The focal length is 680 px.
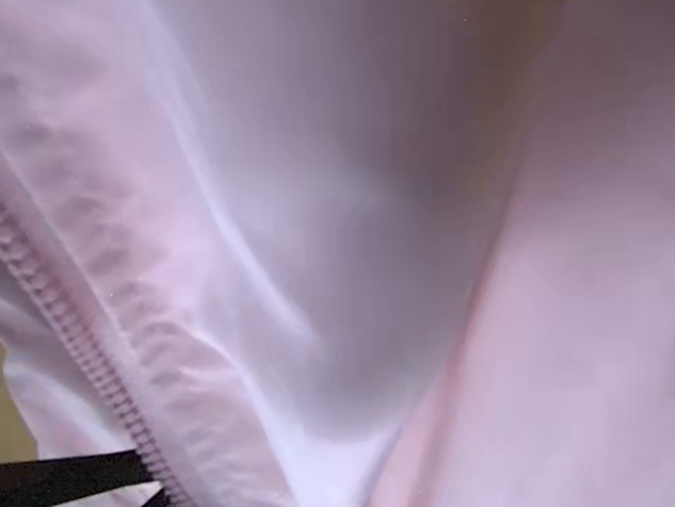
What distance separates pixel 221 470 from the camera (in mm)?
200

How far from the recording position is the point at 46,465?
0.237 meters

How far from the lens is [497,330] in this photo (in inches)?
4.89

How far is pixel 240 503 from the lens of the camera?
0.208m

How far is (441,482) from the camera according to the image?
147 mm

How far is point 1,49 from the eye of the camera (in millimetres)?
108

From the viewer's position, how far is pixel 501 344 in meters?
0.125
